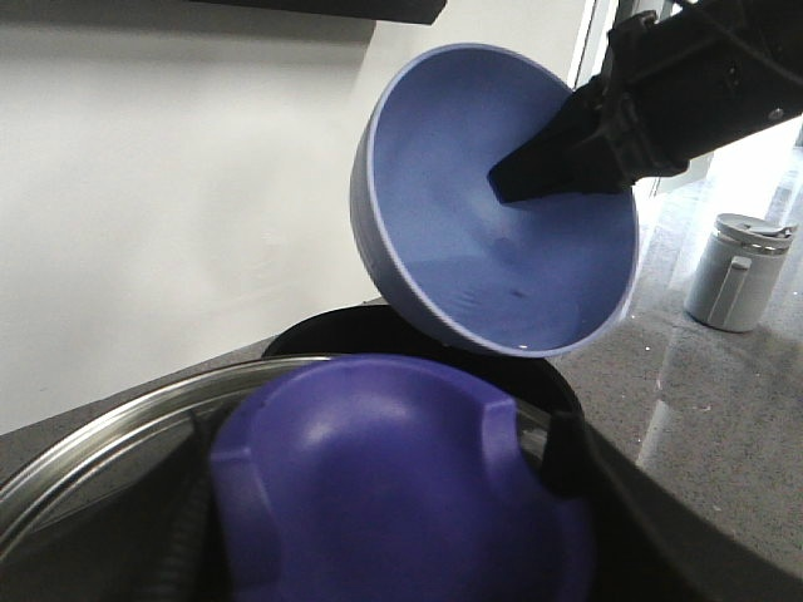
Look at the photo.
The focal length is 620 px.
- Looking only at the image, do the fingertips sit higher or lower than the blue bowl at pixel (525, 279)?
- The fingertips are lower in the image.
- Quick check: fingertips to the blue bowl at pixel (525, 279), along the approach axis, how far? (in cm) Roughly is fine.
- Around 20cm forward.
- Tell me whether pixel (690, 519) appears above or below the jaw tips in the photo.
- Pixel (690, 519) appears below the jaw tips in the photo.
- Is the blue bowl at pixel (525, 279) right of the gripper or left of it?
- Pretty sure it's right.
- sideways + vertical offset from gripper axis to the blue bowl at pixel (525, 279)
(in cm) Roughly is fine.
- You'd move 7cm right and 4cm down.
